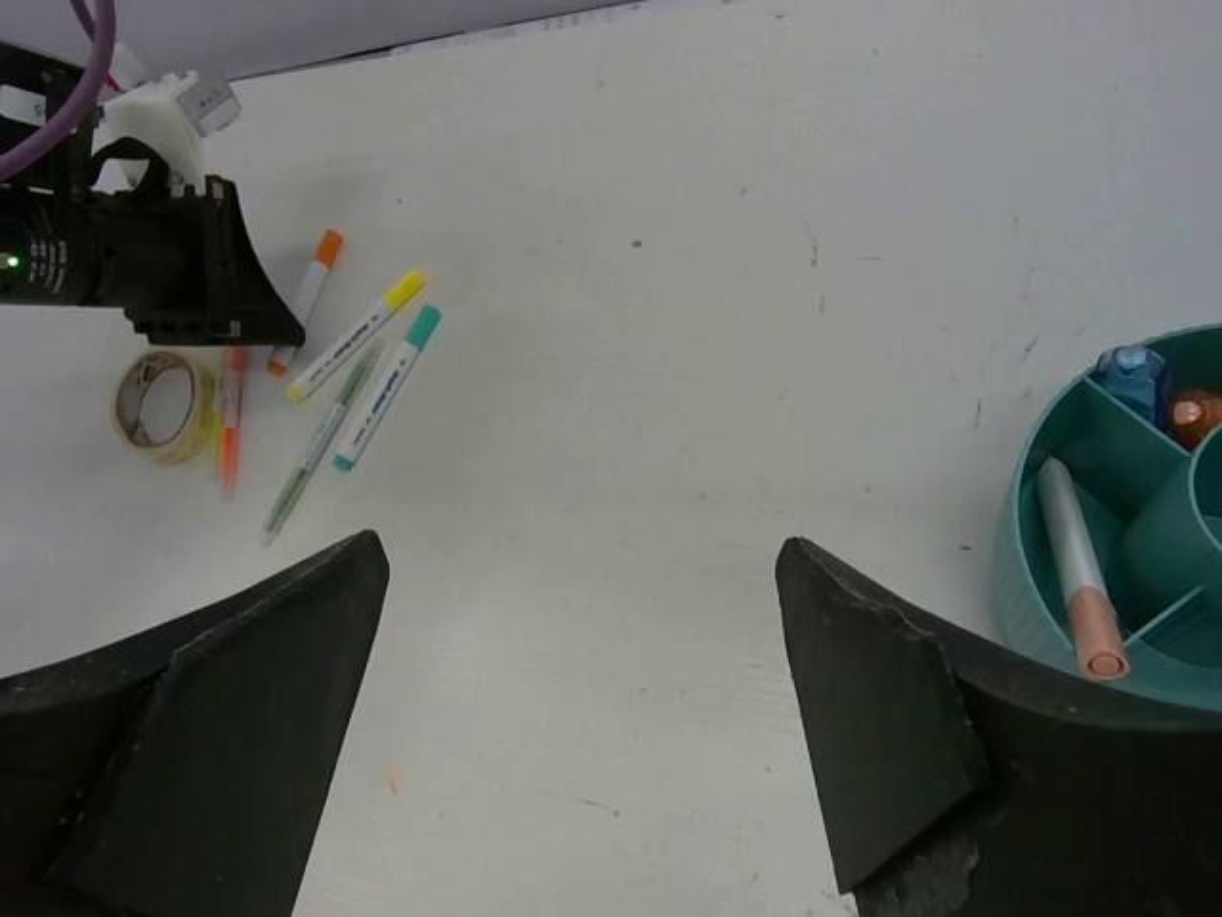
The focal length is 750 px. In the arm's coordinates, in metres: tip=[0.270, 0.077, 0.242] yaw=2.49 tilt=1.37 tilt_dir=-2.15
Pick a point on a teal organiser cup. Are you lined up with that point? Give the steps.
Teal organiser cup: at (1131, 478)
Going straight down, the gripper lands at: (754, 720)
Offset right in the image: about 0.153 m
Offset up in the image: about 0.069 m
Image right, in the arm's axes = (cos(yaw), sin(yaw)) = (cos(2.49), sin(2.49)) = (-0.795, 0.606)
Image up, in the arm's axes = (-sin(yaw), cos(yaw)) = (-0.606, -0.795)
Move = offset right * image right + offset up * image up = 0.153 * (-0.795, 0.606) + 0.069 * (-0.606, -0.795) = (-0.163, 0.038) m
New position = tip + move = (0.270, 0.077) + (-0.163, 0.038) = (0.107, 0.115) m
Distance to move = sqrt((-0.163)^2 + 0.038^2) = 0.167 m
Lined up (within 0.02 m)? 0.167 >= 0.02, so no
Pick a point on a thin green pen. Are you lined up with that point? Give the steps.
Thin green pen: at (363, 371)
Going straight down, the gripper lands at: (754, 720)
Offset right in the image: about -0.242 m
Offset up in the image: about 0.232 m
Image right, in the arm's axes = (cos(yaw), sin(yaw)) = (cos(2.49), sin(2.49)) = (-0.795, 0.606)
Image up, in the arm's axes = (-sin(yaw), cos(yaw)) = (-0.606, -0.795)
Move = offset right * image right + offset up * image up = -0.242 * (-0.795, 0.606) + 0.232 * (-0.606, -0.795) = (0.052, -0.331) m
New position = tip + move = (0.270, 0.077) + (0.052, -0.331) = (0.322, -0.254) m
Distance to move = sqrt(0.052^2 + (-0.331)^2) = 0.335 m
Lined up (within 0.02 m)? 0.335 >= 0.02, so no
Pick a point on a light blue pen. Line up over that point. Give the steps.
Light blue pen: at (422, 329)
Going straight down, the gripper lands at: (754, 720)
Offset right in the image: about -0.197 m
Offset up in the image: about 0.252 m
Image right, in the arm's axes = (cos(yaw), sin(yaw)) = (cos(2.49), sin(2.49)) = (-0.795, 0.606)
Image up, in the arm's axes = (-sin(yaw), cos(yaw)) = (-0.606, -0.795)
Move = offset right * image right + offset up * image up = -0.197 * (-0.795, 0.606) + 0.252 * (-0.606, -0.795) = (0.004, -0.320) m
New position = tip + move = (0.270, 0.077) + (0.004, -0.320) = (0.274, -0.243) m
Distance to move = sqrt(0.004^2 + (-0.320)^2) = 0.320 m
Already lined up (within 0.02 m)? 0.320 >= 0.02, so no
